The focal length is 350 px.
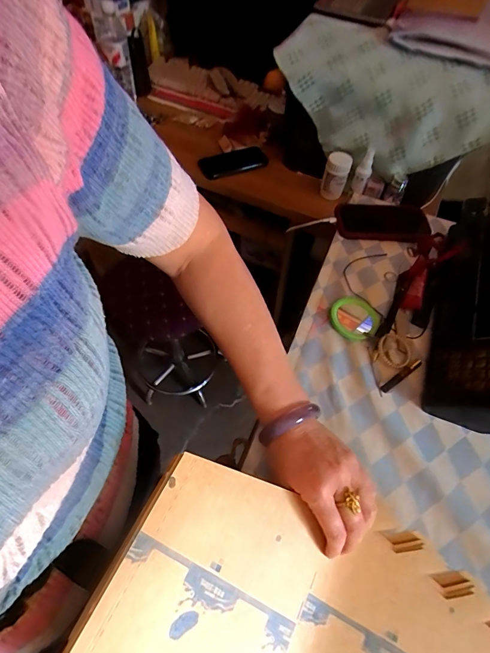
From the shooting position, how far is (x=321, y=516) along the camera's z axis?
302 mm

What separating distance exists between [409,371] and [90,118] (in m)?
0.43

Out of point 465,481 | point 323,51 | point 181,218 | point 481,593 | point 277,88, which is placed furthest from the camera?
point 277,88

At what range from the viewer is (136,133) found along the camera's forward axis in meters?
0.24

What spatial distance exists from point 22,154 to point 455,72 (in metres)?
0.79

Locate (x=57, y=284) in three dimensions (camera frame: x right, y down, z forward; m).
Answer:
(-0.094, -0.021, 0.177)

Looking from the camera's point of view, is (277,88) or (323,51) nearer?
(323,51)

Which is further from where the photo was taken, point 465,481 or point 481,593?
point 465,481

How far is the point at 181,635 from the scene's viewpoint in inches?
9.86

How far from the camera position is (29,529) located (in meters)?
0.20

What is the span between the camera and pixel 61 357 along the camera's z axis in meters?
0.17

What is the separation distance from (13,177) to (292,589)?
360mm

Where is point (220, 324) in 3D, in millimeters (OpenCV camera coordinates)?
(-25, -2, 359)

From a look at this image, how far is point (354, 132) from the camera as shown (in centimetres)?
81.0

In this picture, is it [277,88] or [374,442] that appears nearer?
[374,442]

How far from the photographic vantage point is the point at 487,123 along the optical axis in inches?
25.58

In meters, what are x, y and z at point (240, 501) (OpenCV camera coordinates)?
(-0.004, 0.149, 0.298)

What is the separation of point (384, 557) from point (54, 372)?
0.34 m

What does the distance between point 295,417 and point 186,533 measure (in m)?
0.14

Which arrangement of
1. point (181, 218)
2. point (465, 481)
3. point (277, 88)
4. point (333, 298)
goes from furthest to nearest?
point (277, 88) > point (333, 298) > point (465, 481) > point (181, 218)

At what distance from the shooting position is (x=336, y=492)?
1.003 ft

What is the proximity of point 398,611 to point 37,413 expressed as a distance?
1.151ft

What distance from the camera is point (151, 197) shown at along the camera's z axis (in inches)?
10.43
